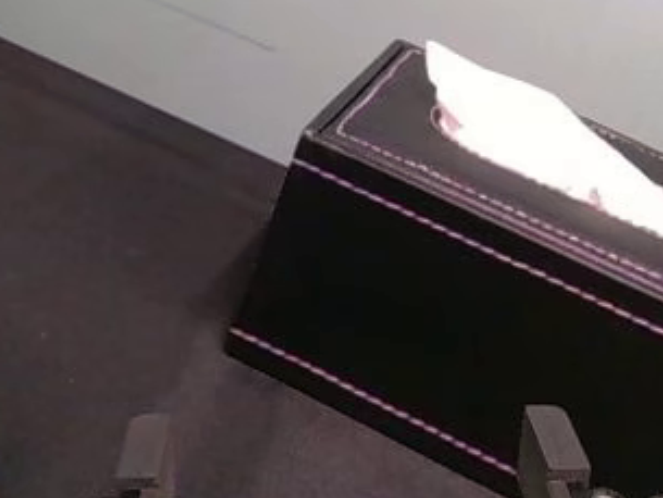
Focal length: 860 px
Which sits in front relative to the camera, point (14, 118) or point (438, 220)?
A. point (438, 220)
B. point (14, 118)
A. point (438, 220)
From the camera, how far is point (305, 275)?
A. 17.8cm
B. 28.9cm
B. 28.9cm
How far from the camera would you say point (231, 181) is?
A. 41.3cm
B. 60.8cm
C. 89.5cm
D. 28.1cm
A. 41.3cm
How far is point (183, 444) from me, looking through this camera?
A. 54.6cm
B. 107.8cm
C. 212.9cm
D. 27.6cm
D. 27.6cm
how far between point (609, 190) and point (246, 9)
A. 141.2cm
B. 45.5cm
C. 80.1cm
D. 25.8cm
B. 45.5cm
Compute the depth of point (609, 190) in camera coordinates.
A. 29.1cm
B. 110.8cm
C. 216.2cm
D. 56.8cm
A. 29.1cm
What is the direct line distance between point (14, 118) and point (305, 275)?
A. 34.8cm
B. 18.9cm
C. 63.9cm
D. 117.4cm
B. 18.9cm
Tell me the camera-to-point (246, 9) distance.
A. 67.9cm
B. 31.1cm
A. 67.9cm
